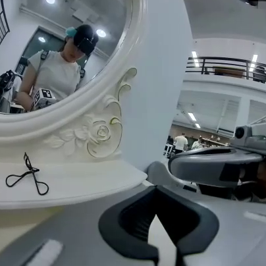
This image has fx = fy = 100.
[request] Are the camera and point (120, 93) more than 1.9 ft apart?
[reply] No
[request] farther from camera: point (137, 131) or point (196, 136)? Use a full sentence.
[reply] Comparing point (137, 131) with point (196, 136), the object at greater depth is point (196, 136).
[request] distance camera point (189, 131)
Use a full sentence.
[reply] The scene depth at point (189, 131) is 12.9 ft.
